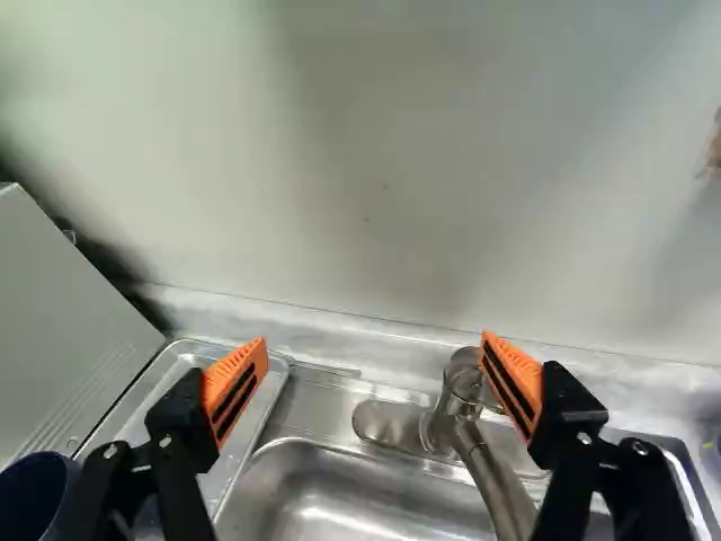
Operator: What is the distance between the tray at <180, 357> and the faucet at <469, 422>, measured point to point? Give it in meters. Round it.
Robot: 0.48 m
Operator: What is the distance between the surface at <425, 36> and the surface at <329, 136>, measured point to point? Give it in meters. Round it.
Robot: 0.10 m
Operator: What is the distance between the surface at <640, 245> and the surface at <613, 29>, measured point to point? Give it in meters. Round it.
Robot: 0.18 m
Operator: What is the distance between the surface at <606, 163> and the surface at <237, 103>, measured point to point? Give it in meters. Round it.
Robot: 0.31 m
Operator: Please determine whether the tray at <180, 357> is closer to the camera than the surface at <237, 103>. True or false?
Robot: false
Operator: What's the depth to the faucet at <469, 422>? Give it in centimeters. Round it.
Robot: 26 cm
